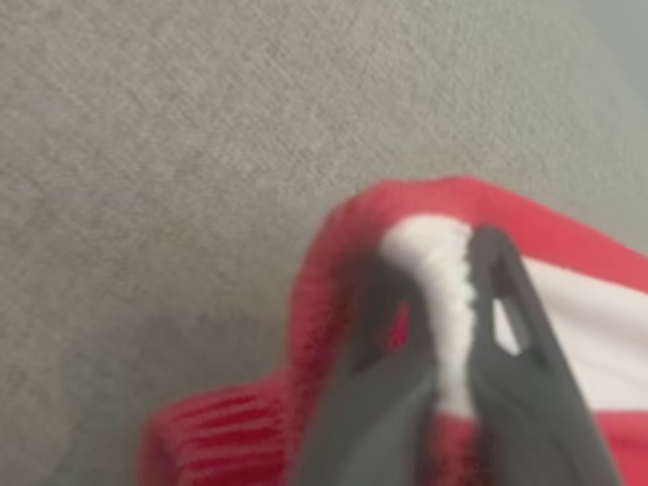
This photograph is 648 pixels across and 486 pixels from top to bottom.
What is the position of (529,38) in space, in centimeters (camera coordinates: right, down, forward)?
(7.5, -7.5, 28.5)

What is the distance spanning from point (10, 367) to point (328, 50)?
102mm

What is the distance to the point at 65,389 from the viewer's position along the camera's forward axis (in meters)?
0.133

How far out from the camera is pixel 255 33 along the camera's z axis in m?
0.176

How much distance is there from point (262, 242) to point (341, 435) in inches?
3.68

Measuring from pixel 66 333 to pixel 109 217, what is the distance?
0.068 ft

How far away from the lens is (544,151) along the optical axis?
267 mm

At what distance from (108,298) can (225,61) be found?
0.056 metres

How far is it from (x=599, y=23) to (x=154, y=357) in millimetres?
657

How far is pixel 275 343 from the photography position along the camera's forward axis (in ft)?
0.533

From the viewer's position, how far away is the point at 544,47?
0.959 feet

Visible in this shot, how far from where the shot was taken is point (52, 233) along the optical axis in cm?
13.6

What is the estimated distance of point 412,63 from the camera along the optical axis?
217mm

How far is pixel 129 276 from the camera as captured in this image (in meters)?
0.144

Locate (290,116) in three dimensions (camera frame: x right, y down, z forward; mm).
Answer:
(-7, -28, 178)

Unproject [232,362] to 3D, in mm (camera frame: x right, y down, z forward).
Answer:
(-16, 22, 155)

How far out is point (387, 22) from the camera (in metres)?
0.213
